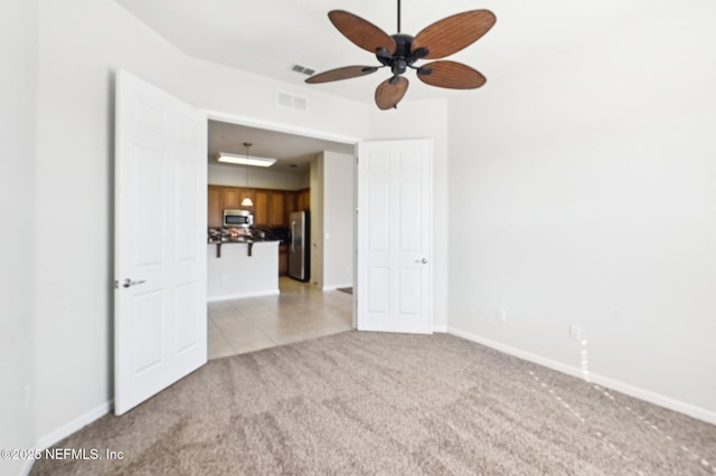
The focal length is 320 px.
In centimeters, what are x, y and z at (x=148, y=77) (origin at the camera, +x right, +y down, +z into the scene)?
(-168, -129, 253)

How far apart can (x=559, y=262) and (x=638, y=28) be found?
1.86 metres

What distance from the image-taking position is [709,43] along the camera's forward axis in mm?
2059

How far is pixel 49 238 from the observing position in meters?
1.86

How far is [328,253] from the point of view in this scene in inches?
264

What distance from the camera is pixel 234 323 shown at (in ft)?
14.0

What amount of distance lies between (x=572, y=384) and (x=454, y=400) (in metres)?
1.05

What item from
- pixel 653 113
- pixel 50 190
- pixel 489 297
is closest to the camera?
pixel 50 190

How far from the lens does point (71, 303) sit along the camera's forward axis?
1978 mm

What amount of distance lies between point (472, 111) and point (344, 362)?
3038 mm

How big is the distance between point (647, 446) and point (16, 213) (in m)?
3.63

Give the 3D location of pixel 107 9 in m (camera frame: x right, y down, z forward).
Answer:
(-1.72, -1.57, 2.16)

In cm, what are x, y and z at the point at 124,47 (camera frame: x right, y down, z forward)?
(-170, -139, 230)

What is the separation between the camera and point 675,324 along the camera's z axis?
2207mm

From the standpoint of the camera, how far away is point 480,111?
11.4ft

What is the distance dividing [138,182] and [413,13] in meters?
2.35

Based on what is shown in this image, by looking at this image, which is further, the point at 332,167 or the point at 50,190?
the point at 332,167

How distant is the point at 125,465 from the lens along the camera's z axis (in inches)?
65.6

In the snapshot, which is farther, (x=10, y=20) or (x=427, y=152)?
(x=427, y=152)

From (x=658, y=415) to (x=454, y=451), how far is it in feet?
5.06

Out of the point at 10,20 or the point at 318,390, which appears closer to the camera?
the point at 10,20

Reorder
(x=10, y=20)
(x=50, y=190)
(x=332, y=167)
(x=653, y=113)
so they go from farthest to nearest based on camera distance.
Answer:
(x=332, y=167), (x=653, y=113), (x=50, y=190), (x=10, y=20)

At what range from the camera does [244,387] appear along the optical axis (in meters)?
2.52
